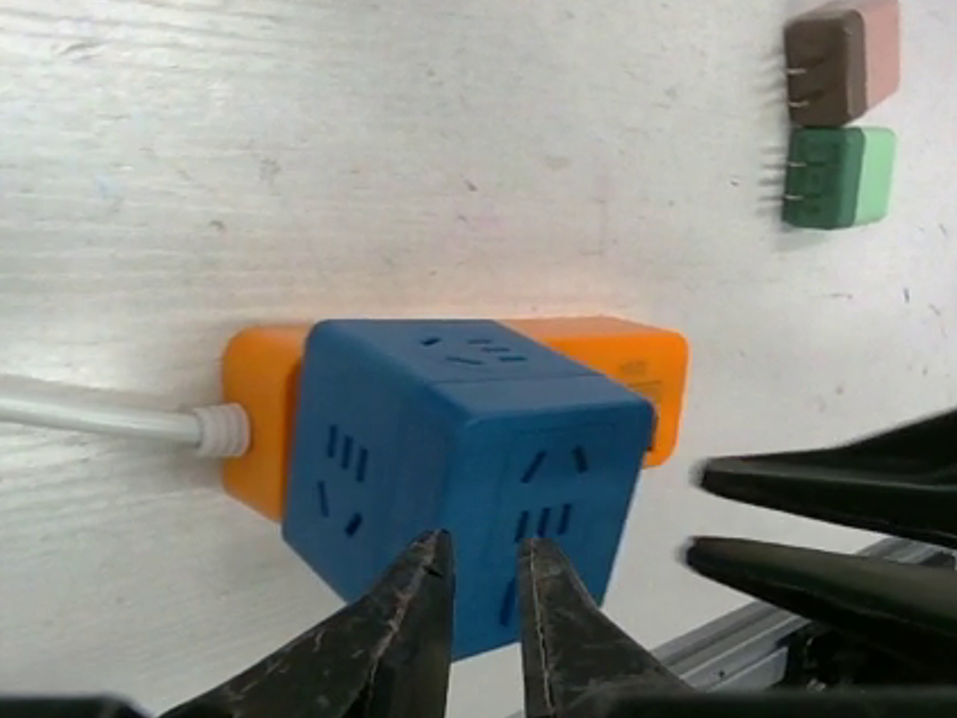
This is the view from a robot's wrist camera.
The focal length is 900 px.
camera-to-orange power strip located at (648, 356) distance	30.1 cm
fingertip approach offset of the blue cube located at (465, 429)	3.1 cm
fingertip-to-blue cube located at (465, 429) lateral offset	left: 0.4 cm
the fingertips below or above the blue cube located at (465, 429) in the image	below
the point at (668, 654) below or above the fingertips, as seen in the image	below
